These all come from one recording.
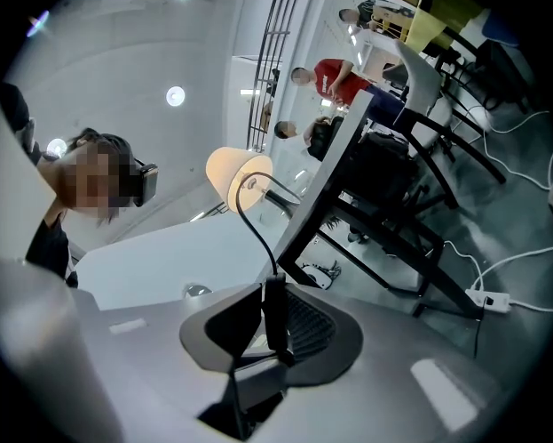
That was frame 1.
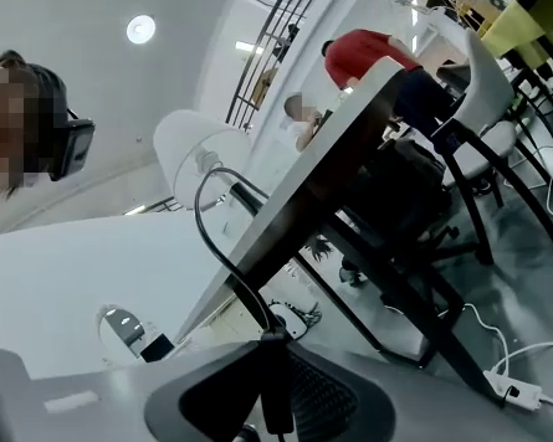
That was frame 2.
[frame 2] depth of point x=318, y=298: 6.6 feet
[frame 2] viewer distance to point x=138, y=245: 6.4 feet
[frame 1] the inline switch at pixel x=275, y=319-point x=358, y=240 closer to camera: the inline switch at pixel x=275, y=319
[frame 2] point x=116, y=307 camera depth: 4.7 feet
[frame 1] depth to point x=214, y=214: 14.7 feet
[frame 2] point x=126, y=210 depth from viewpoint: 15.2 feet
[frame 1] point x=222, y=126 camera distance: 13.0 feet
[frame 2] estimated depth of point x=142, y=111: 11.8 feet
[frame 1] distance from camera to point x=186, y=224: 7.5 feet
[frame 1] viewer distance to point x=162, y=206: 13.5 feet
